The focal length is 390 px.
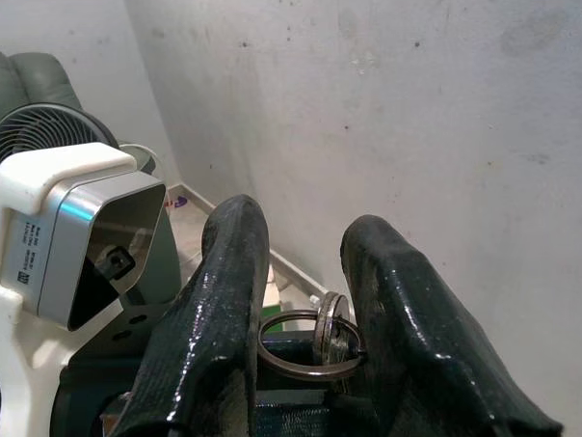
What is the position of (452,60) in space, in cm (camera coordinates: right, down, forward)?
(24.9, -24.3, 60.1)

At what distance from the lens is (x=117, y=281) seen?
12.1 centimetres

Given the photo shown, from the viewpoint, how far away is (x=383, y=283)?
0.07 m

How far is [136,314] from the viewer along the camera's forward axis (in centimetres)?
13.1

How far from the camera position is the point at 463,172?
66.4cm

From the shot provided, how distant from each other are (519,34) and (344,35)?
0.33 meters

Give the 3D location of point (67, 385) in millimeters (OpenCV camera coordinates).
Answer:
(-63, 47, 109)

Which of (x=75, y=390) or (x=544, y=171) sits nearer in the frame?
(x=75, y=390)

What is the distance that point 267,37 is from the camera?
3.101 feet

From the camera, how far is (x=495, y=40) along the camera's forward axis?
541 mm

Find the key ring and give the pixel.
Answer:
[309,343]

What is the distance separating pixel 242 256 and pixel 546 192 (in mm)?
624

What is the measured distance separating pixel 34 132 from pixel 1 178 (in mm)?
881

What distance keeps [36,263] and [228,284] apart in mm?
60

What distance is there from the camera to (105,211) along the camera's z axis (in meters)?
0.10

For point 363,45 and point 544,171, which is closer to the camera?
point 544,171

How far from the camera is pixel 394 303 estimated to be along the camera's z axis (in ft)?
0.22
